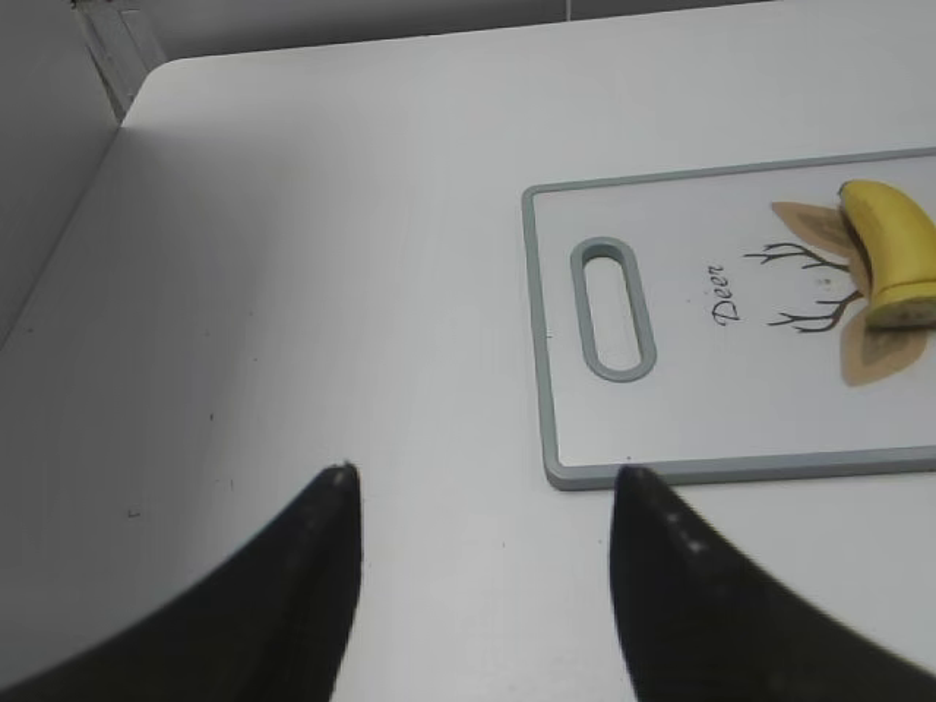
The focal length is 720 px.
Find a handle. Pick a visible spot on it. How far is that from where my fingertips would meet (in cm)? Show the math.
Where the fingertips would meet: at (486, 523), depth ≈ 12.0 cm
Handle: at (603, 247), depth ≈ 45.1 cm
Forward = object depth − fingertip depth = 45.1 − 12.0 = 33.1 cm
Right of the fingertips ≈ 8.0 cm
Down from the fingertips ≈ -8.4 cm
Distance = √(forward² + right² + down²) = √(33.1² + 8.0² + (-8.4)²) = 35.1 cm
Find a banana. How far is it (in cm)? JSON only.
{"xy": [895, 230], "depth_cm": 40.1}
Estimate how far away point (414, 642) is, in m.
0.319
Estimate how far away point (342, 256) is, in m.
0.472
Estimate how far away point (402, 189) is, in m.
0.509
